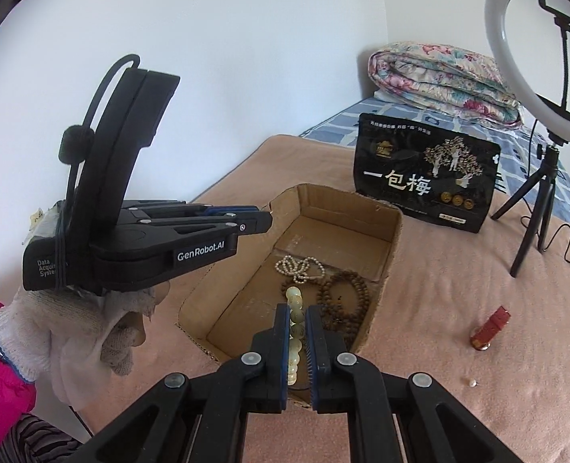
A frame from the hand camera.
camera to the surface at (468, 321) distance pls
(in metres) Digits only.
0.226
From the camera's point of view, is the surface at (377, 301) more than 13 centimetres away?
yes
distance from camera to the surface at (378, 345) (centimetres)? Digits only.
23.5
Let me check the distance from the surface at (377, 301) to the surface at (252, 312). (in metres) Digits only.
0.150
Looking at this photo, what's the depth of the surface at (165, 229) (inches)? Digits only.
4.4
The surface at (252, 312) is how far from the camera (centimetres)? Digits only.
28.6
